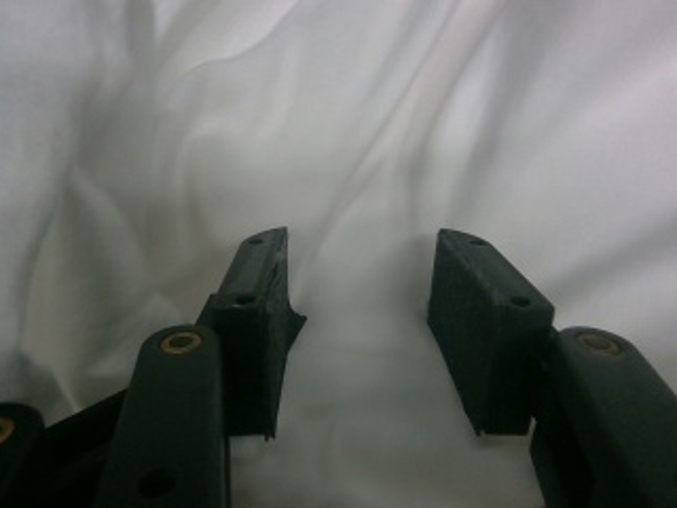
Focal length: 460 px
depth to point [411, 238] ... 14 centimetres
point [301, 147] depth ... 15 centimetres
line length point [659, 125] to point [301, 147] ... 11 centimetres
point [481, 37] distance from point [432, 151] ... 4 centimetres
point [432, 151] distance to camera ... 14 centimetres
